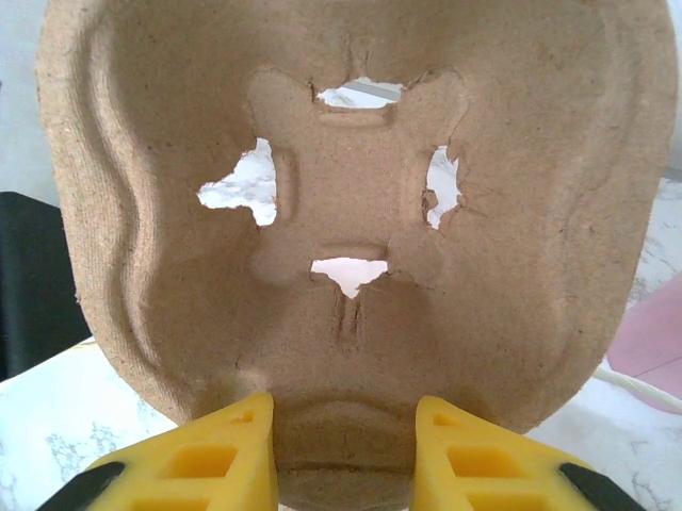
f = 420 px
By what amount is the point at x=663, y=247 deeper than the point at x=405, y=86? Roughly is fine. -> Close to 35 cm.
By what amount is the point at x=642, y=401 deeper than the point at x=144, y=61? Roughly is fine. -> Close to 31 cm.
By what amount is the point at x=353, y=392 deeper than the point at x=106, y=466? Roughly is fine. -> Close to 3 cm.
